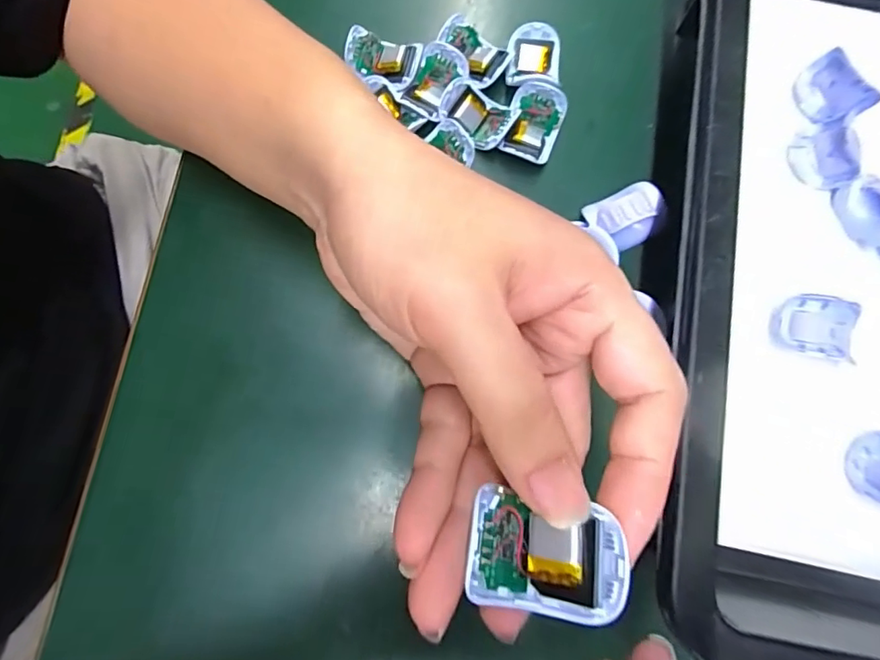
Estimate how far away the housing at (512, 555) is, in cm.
14.5
